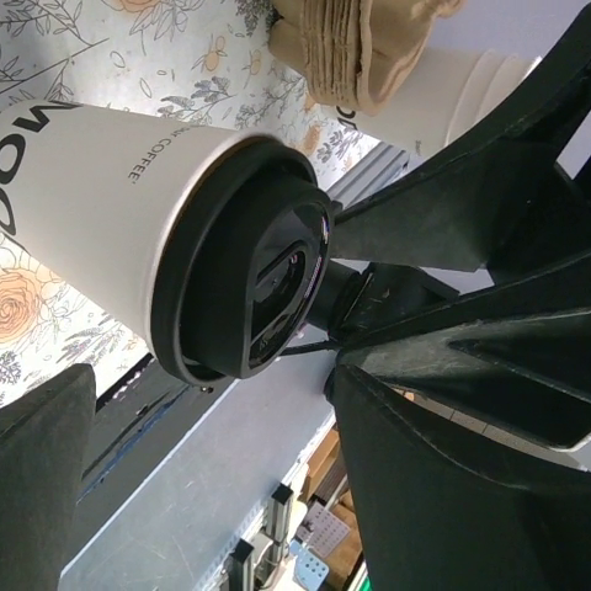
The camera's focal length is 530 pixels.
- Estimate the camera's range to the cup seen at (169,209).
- 15.0 centimeters
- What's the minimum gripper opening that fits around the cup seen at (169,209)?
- 7.1 centimeters
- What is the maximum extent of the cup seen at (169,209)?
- 13.5 centimeters
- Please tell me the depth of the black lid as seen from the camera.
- 15.3 centimeters
